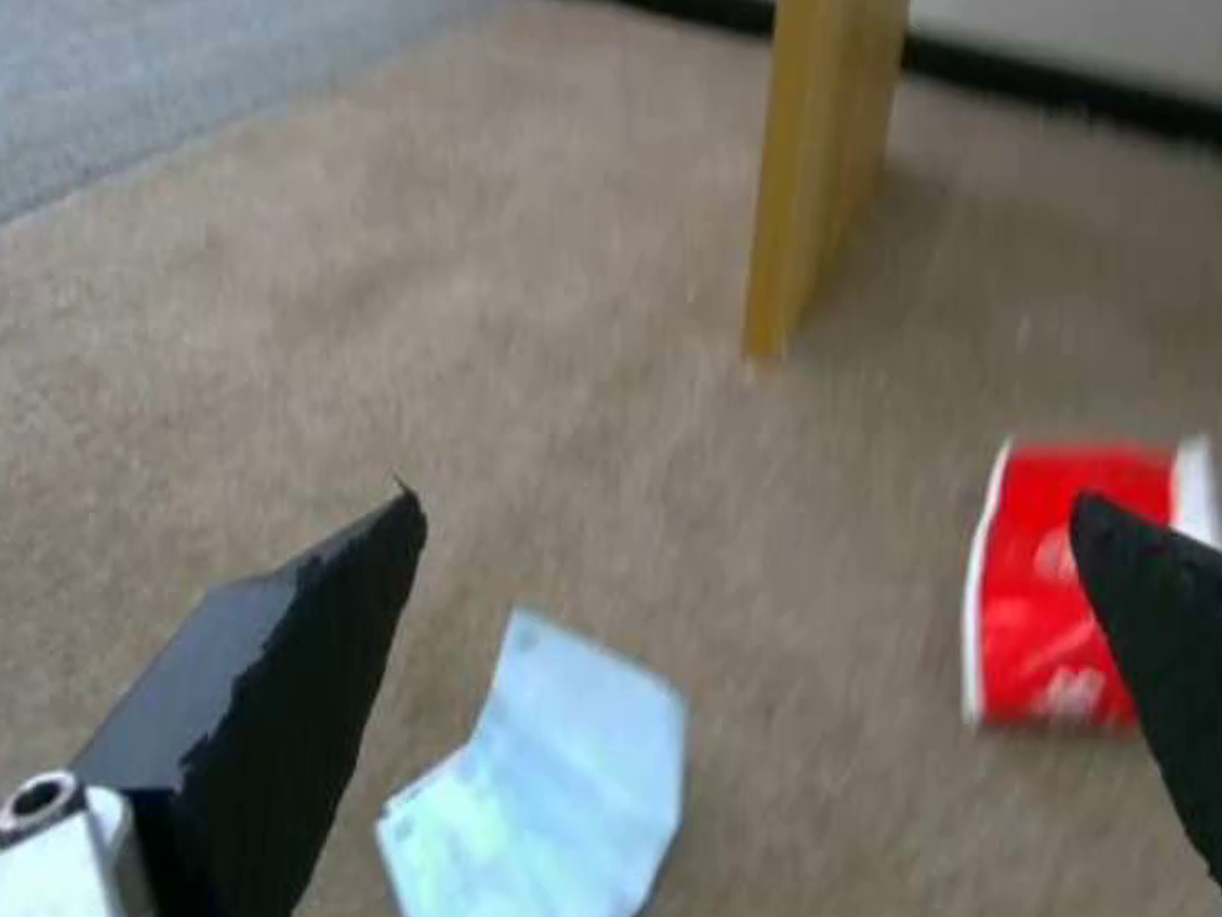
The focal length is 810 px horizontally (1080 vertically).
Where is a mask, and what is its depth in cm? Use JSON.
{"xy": [535, 840], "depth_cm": 29.0}
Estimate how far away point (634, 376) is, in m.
0.504
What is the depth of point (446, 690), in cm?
34.6
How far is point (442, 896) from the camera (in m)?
0.279
